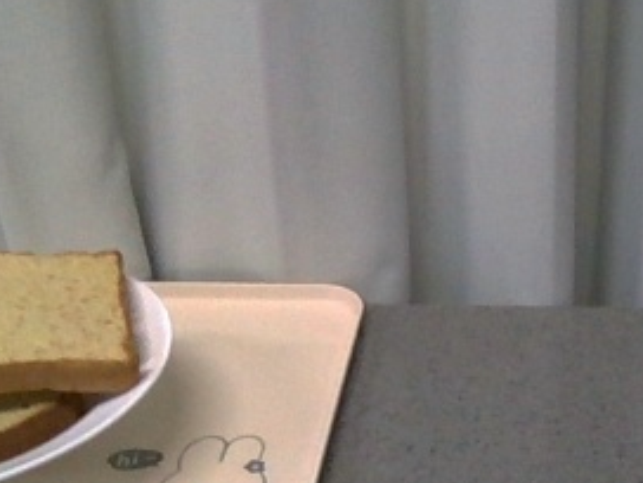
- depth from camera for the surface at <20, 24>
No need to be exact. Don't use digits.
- Sixty-three centimetres.
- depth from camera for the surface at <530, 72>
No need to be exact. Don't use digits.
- Fifty-nine centimetres.
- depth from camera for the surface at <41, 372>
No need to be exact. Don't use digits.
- Fifty centimetres.
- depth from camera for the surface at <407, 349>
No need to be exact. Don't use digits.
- Sixty-five centimetres.
